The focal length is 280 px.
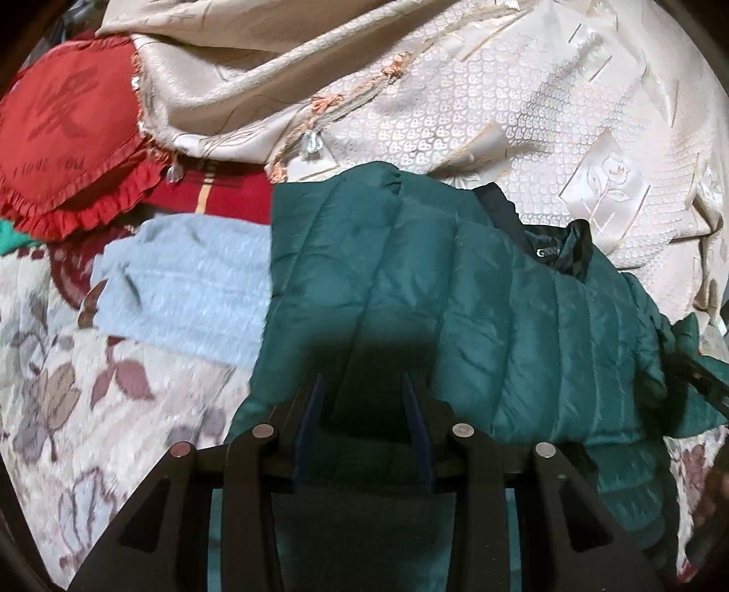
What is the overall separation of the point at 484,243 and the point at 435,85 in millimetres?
177

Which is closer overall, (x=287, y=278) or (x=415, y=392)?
(x=415, y=392)

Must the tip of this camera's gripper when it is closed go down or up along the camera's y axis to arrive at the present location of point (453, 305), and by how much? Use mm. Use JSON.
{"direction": "up", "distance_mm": 35}

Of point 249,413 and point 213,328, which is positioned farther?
point 213,328

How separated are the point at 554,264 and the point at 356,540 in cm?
28.3

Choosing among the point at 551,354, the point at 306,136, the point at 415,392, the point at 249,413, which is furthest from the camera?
the point at 306,136

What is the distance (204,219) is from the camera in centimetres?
25.3

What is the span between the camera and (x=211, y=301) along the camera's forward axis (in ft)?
0.68

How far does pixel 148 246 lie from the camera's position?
0.660 ft

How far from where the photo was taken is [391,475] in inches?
4.99

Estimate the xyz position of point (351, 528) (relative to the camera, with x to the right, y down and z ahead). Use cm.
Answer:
(-0.6, 10.7, 10.4)

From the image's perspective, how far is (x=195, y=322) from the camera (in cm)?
19.4

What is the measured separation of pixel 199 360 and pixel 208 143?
8.89 inches

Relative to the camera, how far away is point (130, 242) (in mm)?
208

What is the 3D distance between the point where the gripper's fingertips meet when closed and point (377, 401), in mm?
26

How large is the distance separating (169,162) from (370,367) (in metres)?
0.34

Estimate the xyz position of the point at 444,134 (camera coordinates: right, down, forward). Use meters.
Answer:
(0.078, -0.166, 0.228)

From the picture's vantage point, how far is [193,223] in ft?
0.78

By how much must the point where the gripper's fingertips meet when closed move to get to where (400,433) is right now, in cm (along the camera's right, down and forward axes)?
(2.0, 3.5, 1.1)

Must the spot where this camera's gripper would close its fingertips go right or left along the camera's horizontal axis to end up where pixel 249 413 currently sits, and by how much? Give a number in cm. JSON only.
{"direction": "left", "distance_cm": 6.6}

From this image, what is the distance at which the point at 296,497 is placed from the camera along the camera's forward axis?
0.11 meters

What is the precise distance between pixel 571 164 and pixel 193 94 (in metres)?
0.47

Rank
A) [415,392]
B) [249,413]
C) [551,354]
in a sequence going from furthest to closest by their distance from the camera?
[551,354] > [249,413] > [415,392]

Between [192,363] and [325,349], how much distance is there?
4.44 inches

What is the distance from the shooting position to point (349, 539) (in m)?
0.10

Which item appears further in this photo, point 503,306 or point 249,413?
point 503,306

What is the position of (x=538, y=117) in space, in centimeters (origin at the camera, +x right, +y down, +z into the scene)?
(19.7, -21.4, 22.0)
